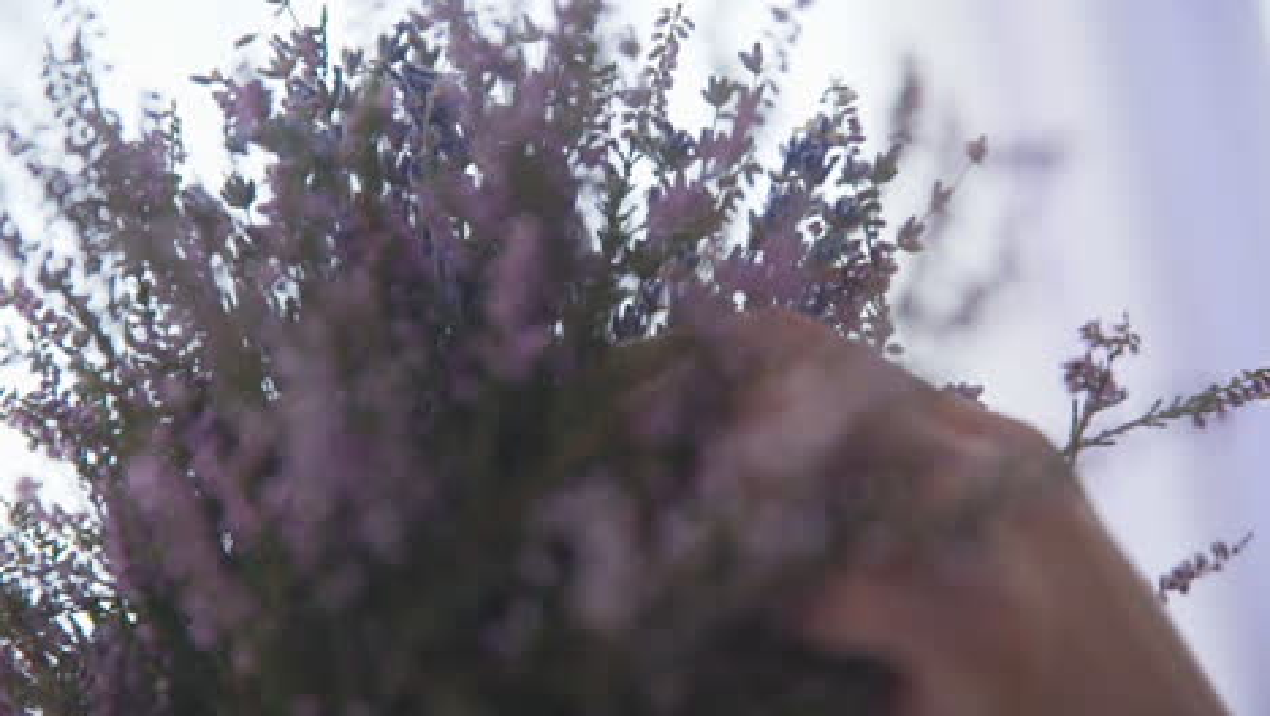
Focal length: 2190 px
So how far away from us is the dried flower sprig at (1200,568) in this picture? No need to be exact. 0.51 m.
